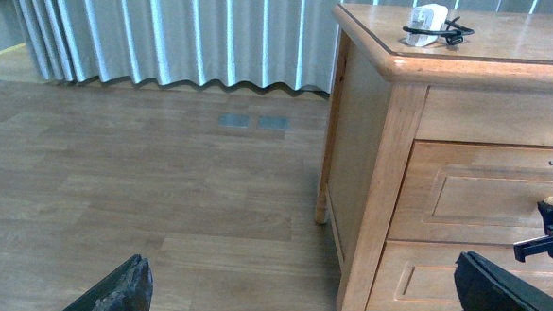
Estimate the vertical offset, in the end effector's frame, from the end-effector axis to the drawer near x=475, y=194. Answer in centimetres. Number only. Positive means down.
16.7
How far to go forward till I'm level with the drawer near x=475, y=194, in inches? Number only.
12.9
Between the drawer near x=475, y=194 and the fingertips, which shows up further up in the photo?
the drawer near x=475, y=194
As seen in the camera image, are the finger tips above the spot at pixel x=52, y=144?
no
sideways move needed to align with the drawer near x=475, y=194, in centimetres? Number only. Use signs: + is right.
25.5
